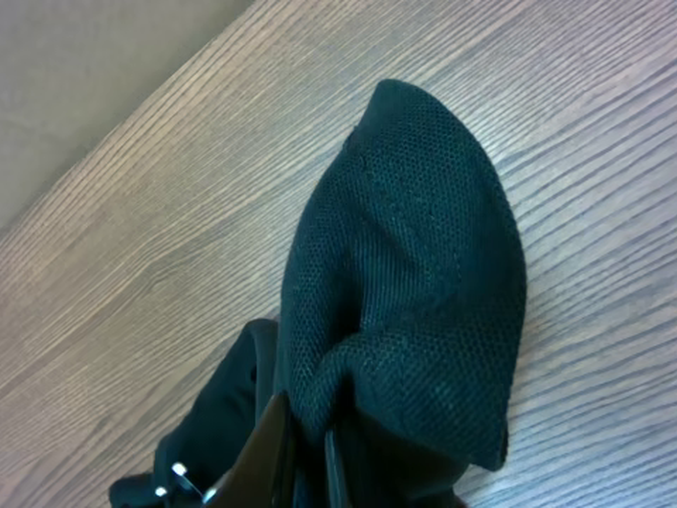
Prompt: Where along the depth axis is point x=559, y=367, counting from the camera?
Response: around 308mm

Prompt: What distance separates point x=35, y=328 from the camera?
Response: around 476mm

Prompt: In this picture, how far from the camera is point x=447, y=249?
Response: around 97mm

Prompt: What's the depth of point x=13, y=137 in this frame?
Response: around 415mm

Prompt: If I'm looking through this camera, how far away is point x=459, y=278?
Response: around 94mm

Prompt: Quick one: depth of point x=350, y=339?
Response: around 94mm

Prompt: Tell me the distance from the viewpoint to point x=279, y=105.
Response: around 396mm

